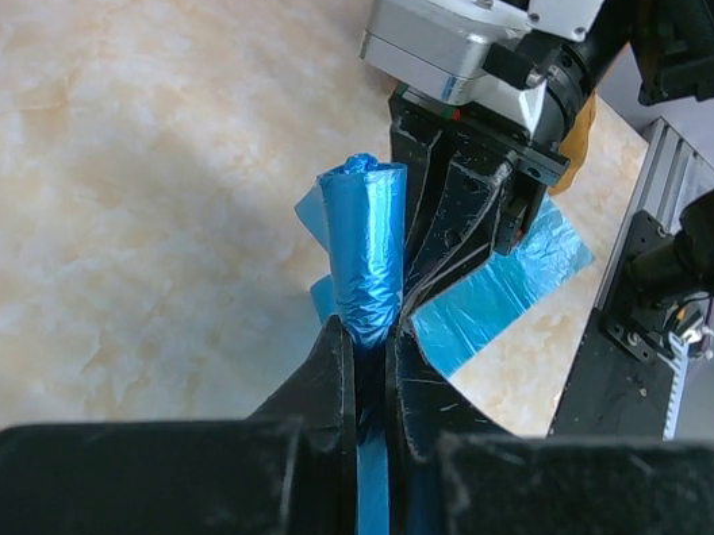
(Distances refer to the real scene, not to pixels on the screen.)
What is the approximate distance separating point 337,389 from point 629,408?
48.5 cm

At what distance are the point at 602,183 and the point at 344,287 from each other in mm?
587

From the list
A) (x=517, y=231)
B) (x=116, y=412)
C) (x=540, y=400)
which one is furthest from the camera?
(x=540, y=400)

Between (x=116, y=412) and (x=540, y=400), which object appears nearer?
(x=116, y=412)

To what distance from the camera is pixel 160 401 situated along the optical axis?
0.33m

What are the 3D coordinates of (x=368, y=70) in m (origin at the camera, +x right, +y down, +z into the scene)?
(0.011, -0.195, 0.520)

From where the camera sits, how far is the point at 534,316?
489mm

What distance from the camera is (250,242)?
1.289 feet

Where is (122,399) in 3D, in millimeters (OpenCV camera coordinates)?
(-139, 78, 316)

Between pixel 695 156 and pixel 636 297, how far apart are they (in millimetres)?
346

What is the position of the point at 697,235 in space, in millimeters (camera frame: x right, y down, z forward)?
(316, -30, 477)

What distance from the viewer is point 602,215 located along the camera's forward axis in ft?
1.96

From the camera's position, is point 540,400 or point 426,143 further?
point 540,400

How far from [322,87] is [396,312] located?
40.0cm

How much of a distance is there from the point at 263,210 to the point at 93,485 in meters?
0.38

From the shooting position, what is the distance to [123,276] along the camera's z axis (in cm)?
34.4

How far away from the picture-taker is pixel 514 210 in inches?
9.86

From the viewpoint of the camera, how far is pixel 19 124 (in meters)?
0.35

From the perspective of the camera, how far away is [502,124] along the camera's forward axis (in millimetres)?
211

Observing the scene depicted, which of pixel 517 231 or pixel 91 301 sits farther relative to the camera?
pixel 91 301

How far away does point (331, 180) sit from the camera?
0.409ft

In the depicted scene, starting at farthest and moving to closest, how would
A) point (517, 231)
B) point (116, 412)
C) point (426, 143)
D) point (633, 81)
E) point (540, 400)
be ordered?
point (633, 81), point (540, 400), point (116, 412), point (517, 231), point (426, 143)

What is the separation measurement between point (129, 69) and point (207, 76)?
60mm
